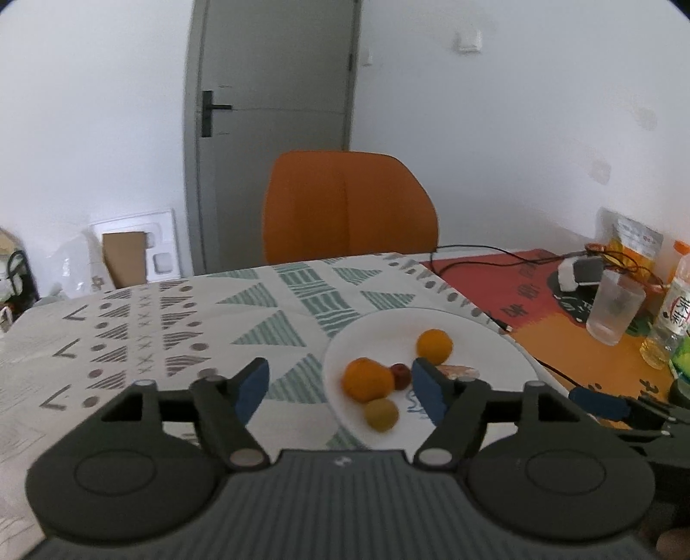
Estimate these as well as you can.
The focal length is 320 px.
The camera is staying still. Which way should the plastic cup near 612,302 move so it's centred from side to side in the photo? left
Which way must the plastic cup near 612,302 move to reach the small orange near 434,345, left or right? left
Imagine someone sliding the plastic cup near 612,302 over to the small round yellow-brown fruit near 382,415. Right or left, in the image? left
